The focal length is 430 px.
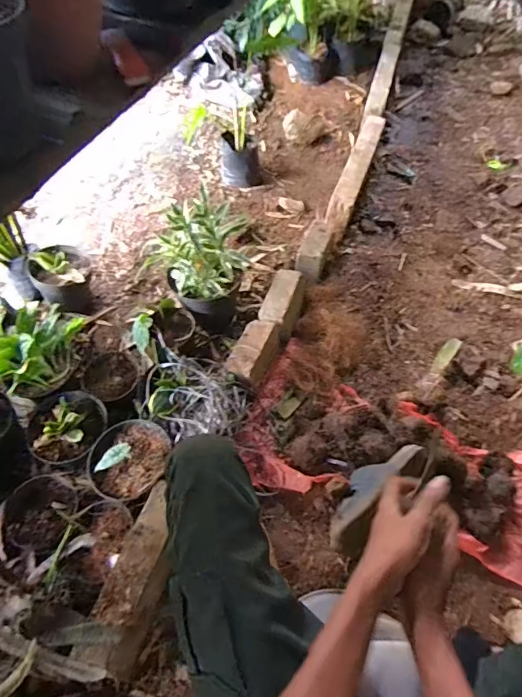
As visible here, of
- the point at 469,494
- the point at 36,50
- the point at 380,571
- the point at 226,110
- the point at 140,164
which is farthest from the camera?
the point at 226,110

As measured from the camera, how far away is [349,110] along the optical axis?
6.860 feet

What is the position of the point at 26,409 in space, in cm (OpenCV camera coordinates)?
(-64.8, 17.0, 118.8)

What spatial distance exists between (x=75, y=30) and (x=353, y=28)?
81.57 inches

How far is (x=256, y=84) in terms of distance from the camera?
7.051 ft

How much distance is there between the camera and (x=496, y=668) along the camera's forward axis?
66.3 cm

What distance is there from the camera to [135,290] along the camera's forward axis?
1.43m

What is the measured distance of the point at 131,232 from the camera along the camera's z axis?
5.305 ft

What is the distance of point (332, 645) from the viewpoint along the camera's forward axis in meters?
0.40

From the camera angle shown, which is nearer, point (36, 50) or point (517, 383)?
point (36, 50)

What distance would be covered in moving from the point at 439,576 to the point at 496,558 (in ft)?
2.04

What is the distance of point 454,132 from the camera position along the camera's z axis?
1.93m

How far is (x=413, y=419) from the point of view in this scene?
1.10 m

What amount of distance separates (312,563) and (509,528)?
1.522ft

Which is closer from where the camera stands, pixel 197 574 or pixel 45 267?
pixel 197 574

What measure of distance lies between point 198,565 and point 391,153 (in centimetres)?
181.6

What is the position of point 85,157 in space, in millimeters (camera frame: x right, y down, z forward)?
(-760, -826, 1865)

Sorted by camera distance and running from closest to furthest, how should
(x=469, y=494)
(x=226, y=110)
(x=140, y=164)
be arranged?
1. (x=469, y=494)
2. (x=140, y=164)
3. (x=226, y=110)

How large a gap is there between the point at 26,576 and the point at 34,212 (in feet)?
4.33

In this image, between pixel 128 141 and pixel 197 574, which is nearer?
pixel 197 574

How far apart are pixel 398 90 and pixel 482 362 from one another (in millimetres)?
1625

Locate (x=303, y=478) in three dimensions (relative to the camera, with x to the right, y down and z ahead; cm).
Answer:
(9.8, 30.2, 100.1)

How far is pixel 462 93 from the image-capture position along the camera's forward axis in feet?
6.93
